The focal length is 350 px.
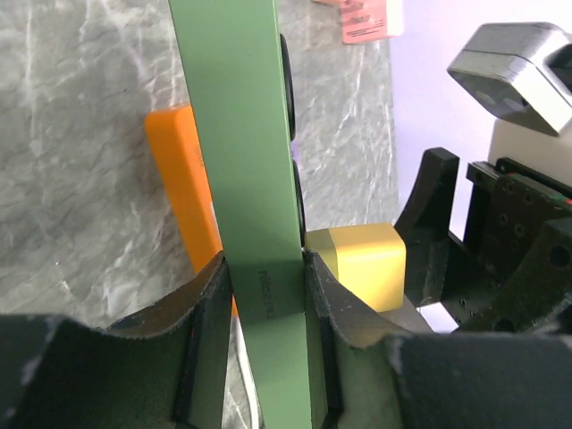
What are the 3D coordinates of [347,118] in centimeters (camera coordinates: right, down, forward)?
(8.5, -13.3, 47.4)

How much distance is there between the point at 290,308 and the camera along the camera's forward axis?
0.14 m

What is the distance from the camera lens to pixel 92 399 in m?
0.04

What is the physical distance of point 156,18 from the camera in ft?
0.73

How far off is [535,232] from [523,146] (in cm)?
4.2

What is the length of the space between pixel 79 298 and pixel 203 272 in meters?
0.12

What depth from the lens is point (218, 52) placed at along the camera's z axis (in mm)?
100

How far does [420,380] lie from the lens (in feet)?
0.10

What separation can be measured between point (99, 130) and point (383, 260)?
17.1cm

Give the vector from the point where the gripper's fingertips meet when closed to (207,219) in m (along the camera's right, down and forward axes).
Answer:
(-0.045, -0.016, 0.082)

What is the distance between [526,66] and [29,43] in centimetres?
21.5

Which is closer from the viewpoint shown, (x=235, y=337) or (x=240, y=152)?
(x=240, y=152)

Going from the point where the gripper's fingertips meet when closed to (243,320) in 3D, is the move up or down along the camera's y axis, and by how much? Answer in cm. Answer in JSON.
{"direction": "down", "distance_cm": 2.4}

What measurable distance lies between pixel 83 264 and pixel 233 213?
125 millimetres

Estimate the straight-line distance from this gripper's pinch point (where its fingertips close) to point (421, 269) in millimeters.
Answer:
105

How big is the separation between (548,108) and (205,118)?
0.406 feet

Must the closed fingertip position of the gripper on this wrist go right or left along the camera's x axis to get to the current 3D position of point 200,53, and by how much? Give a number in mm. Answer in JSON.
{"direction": "left", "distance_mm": 18}

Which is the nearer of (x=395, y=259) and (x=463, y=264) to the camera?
(x=395, y=259)

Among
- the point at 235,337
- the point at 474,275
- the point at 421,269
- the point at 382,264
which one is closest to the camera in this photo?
the point at 382,264

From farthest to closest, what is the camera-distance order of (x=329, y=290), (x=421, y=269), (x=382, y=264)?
(x=421, y=269), (x=382, y=264), (x=329, y=290)

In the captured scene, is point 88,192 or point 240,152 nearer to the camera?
point 240,152

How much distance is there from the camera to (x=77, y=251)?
0.633 ft

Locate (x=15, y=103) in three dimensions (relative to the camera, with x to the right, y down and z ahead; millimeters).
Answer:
(-128, -54, 164)

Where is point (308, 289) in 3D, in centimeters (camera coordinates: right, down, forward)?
(0.7, 2.2, 10.6)

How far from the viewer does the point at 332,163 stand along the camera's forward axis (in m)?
0.45

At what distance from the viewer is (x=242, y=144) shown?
0.11m

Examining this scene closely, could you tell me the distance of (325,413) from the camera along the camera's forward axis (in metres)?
0.07
